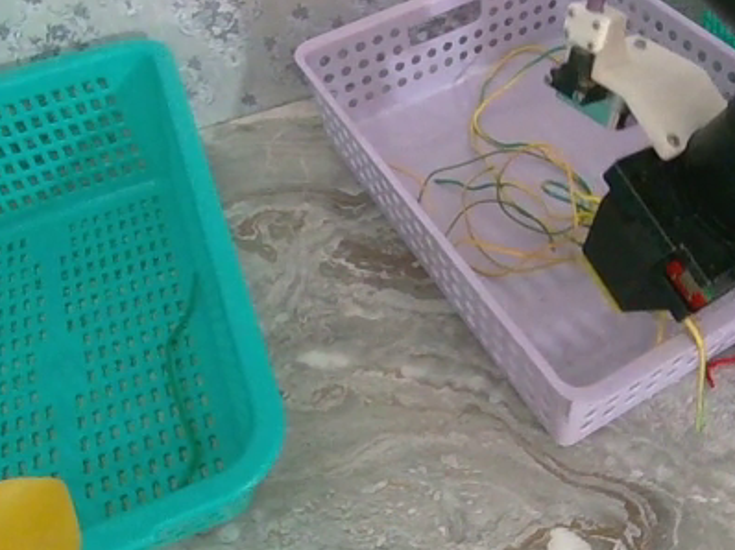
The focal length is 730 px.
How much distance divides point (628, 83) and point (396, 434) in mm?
234

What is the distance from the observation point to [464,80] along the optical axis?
0.600 meters

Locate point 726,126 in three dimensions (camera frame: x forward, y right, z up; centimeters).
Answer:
(26.2, 13.6, 5.6)

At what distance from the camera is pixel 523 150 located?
54.3 cm

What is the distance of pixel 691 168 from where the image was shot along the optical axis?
28.0cm

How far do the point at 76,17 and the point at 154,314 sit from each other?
0.705 feet

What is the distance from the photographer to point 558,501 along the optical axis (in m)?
0.387

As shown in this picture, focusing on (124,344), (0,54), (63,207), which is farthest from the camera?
(63,207)

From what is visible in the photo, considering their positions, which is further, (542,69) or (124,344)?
(542,69)

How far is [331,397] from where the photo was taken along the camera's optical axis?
444 millimetres

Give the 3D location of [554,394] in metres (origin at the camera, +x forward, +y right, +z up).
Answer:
(0.346, 0.091, -0.057)

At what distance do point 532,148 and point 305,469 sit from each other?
29.0cm

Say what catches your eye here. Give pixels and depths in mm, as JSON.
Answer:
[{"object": "table", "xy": [416, 432], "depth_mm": 422}]

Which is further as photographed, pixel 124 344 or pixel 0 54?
pixel 0 54

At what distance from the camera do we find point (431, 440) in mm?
418

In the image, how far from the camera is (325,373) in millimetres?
454

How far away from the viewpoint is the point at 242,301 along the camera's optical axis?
36.4 centimetres

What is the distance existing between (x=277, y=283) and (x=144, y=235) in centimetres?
11.2
